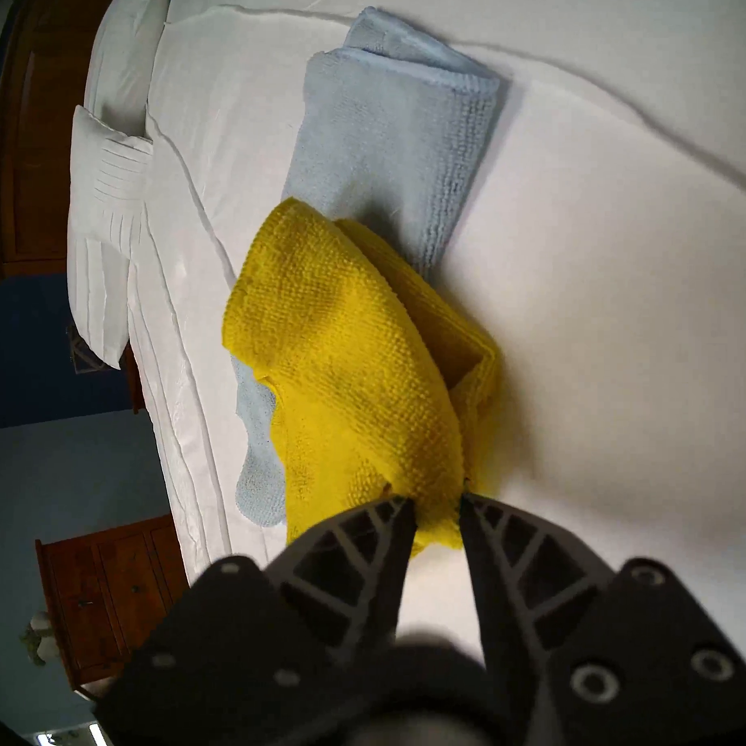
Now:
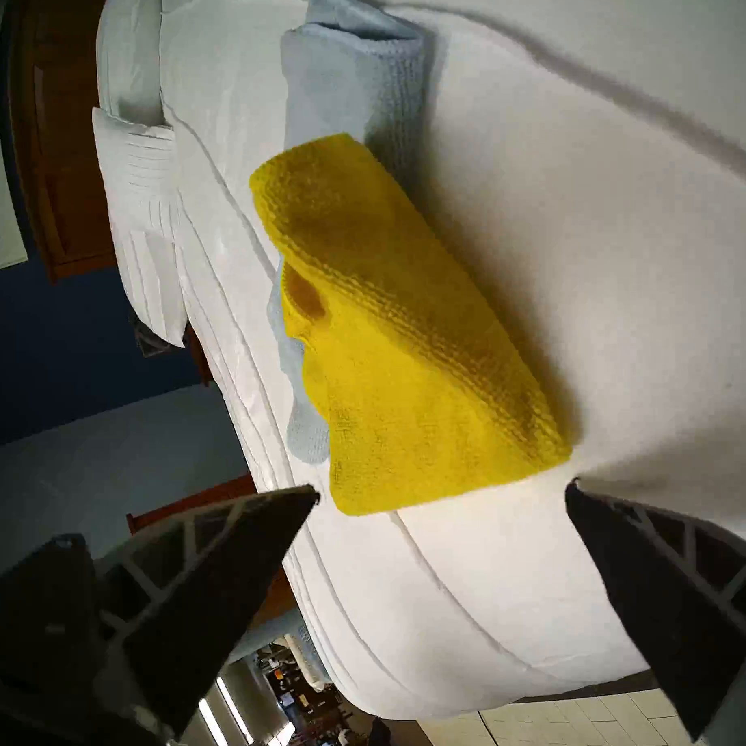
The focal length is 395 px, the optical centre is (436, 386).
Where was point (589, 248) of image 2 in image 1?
[682, 336]
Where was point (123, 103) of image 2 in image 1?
[107, 107]
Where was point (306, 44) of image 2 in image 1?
[341, 69]
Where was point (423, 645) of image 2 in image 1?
hidden
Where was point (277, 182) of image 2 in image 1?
moved
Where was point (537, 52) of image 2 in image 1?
[643, 119]
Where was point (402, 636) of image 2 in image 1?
hidden
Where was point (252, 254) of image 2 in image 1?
[221, 283]
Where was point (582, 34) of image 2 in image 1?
[699, 111]
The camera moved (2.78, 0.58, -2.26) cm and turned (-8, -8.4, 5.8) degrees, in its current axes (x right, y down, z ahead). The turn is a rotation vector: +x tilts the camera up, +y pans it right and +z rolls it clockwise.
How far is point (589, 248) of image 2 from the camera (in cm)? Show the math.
Match in image 1: (682, 336)
Lens distortion: too large to triangulate
Depth ≈ 9.8 cm
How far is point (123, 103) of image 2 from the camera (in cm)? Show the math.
Match in image 1: (107, 107)
Lens distortion: too large to triangulate
Depth ≈ 81.6 cm
